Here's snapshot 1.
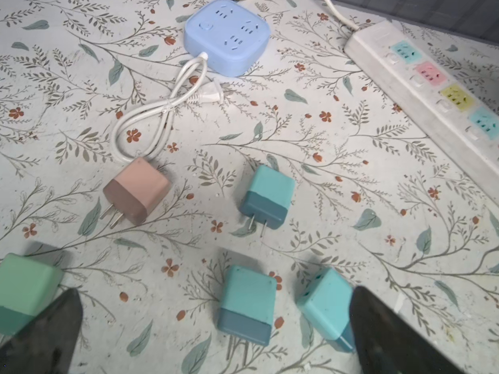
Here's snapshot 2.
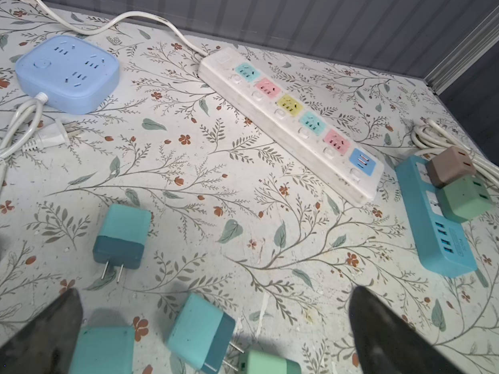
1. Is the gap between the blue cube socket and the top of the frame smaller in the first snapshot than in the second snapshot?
yes
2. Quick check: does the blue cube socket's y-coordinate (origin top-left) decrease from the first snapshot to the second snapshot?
no
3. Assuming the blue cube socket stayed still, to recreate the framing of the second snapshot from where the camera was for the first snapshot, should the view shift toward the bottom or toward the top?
toward the top
